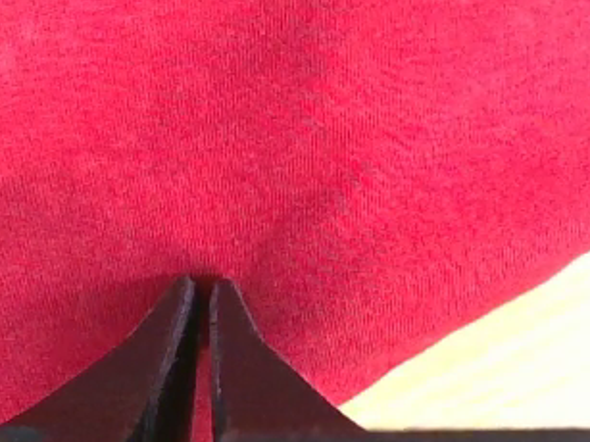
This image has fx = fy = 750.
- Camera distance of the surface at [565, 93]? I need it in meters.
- around 0.158 meters
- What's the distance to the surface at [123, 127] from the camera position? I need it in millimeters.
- around 131 millimeters
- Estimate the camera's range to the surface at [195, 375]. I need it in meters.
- around 0.095 meters
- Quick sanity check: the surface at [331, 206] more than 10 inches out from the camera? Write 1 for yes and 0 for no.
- 0
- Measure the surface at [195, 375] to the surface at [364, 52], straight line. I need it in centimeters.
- around 7.3 centimeters
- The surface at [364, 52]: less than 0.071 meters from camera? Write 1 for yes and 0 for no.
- 0
